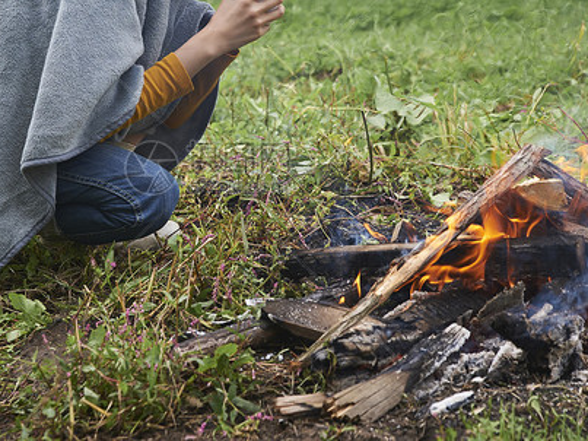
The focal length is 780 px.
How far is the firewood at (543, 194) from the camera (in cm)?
213.3
